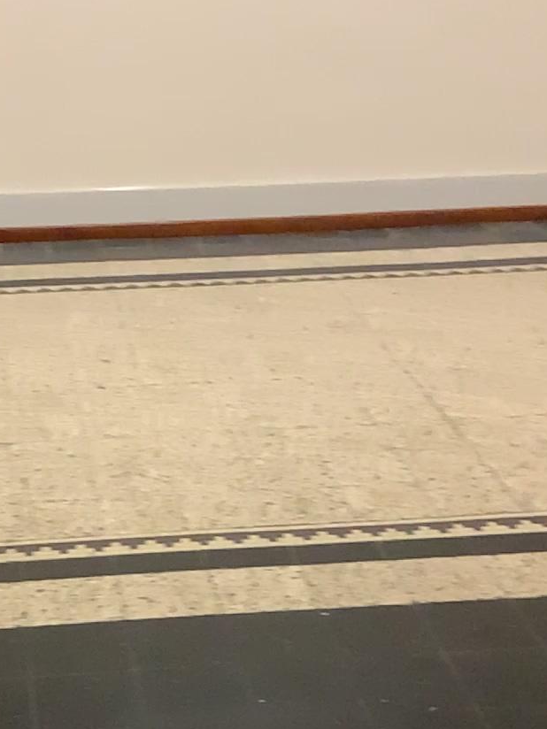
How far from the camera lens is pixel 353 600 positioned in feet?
9.69

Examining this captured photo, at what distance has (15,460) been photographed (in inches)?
141

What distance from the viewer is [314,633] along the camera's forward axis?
2814 mm

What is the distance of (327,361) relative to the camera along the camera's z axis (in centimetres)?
440

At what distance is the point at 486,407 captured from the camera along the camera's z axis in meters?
4.04

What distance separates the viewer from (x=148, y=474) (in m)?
3.53

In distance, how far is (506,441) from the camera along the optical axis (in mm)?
3807
